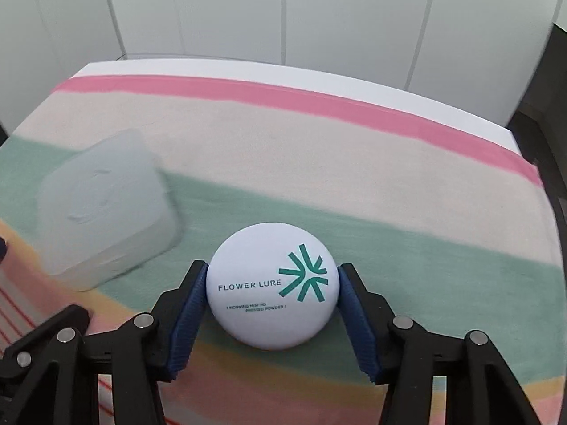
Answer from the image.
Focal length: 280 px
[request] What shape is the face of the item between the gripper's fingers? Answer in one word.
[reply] Round
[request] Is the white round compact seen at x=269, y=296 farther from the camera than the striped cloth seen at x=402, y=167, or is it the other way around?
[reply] the striped cloth
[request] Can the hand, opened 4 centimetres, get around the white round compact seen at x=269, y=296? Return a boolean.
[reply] false
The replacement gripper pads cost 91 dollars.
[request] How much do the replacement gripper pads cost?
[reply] 91 dollars
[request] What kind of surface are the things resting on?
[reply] They are on a surface covered with wide, colourful stripes.
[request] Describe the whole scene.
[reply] A black gripper with blue pads has its fingers on either side of a small white item with a green design and the words FLOWER LURE. A translucent, squarish container sits to the left on a striped surface. Pale panels can be seen in the background.
